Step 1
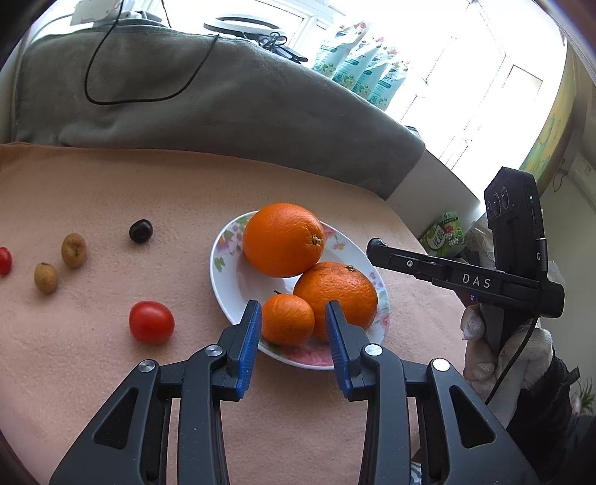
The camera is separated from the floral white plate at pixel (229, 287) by 17.1 cm.
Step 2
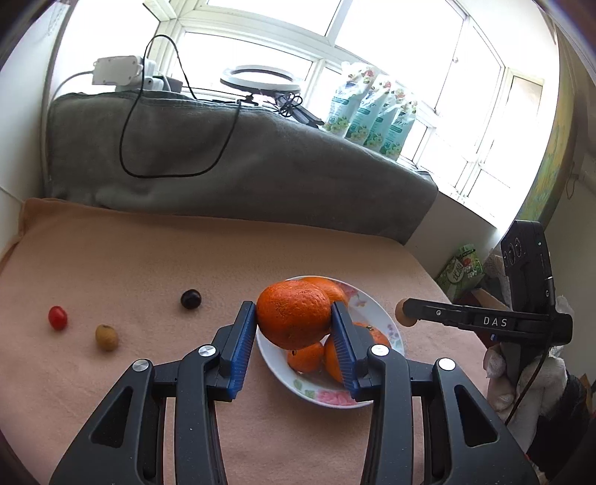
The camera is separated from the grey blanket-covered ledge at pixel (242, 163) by 31.3 cm.
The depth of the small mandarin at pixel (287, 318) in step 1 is 13.7 cm.
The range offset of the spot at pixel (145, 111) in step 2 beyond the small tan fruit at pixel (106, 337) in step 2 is 7.1 cm.
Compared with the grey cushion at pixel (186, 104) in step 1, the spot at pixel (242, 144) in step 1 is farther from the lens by 8.4 cm.
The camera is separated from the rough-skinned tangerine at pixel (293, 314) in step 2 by 10.4 cm.
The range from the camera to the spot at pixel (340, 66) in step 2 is 84.2 cm.
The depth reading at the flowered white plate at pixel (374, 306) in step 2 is 29.5 cm.
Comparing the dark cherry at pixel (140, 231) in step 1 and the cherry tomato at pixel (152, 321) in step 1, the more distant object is the dark cherry.
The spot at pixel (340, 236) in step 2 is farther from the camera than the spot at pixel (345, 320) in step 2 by 36.5 cm.
